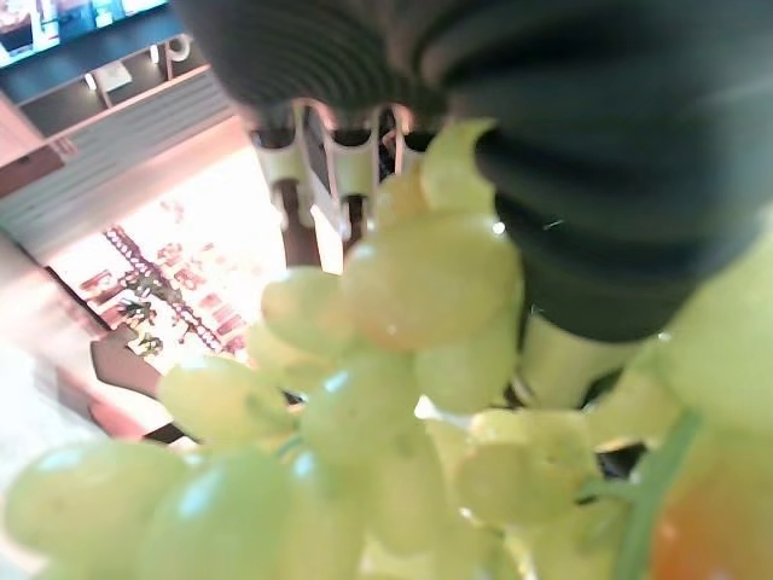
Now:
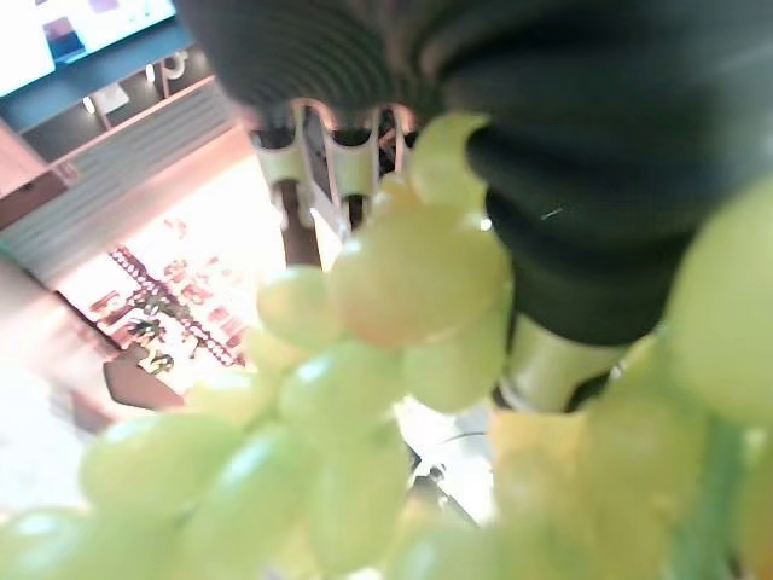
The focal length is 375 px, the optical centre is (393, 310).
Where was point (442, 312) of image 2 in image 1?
moved
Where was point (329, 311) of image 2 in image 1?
moved
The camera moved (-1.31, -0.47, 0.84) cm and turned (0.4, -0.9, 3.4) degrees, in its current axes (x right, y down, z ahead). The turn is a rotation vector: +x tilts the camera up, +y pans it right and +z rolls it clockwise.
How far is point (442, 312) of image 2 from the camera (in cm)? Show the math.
Match in image 1: it moved, so can't triangulate
Depth ≈ 6.6 cm
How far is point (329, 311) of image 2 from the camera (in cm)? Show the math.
Match in image 1: it moved, so can't triangulate
Depth ≈ 7.6 cm
